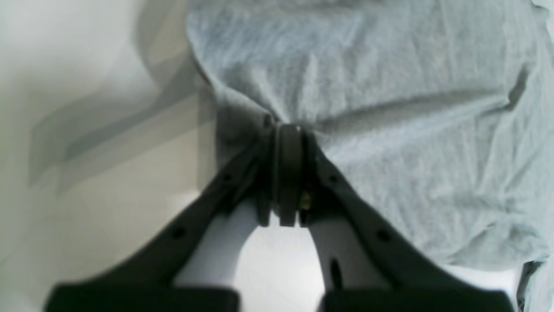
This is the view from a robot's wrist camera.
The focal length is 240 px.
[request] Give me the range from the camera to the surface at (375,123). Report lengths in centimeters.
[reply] approx. 17.9 centimeters
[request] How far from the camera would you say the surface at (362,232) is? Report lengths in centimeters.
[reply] approx. 6.3 centimeters
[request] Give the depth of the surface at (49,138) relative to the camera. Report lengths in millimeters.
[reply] approx. 97 millimeters
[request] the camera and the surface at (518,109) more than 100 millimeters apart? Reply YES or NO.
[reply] YES
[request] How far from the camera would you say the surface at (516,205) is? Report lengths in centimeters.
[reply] approx. 25.5 centimeters
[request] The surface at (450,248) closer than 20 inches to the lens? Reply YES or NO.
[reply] YES
